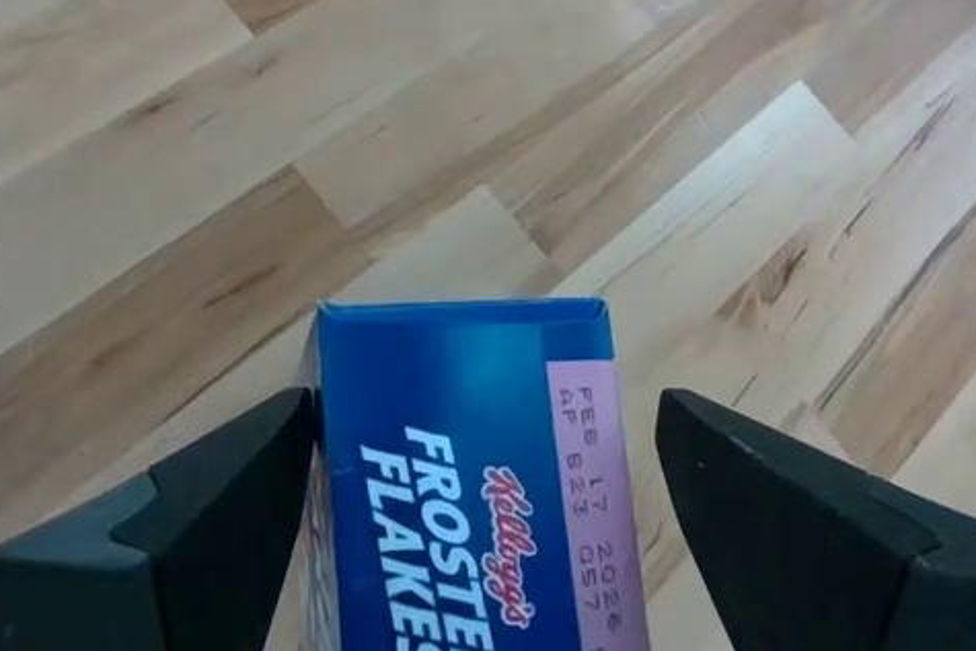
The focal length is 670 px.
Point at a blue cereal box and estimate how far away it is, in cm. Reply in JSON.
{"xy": [473, 522], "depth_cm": 8.5}
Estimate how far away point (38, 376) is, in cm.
19.1
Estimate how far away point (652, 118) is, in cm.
25.6
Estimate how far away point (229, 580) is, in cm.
7.3
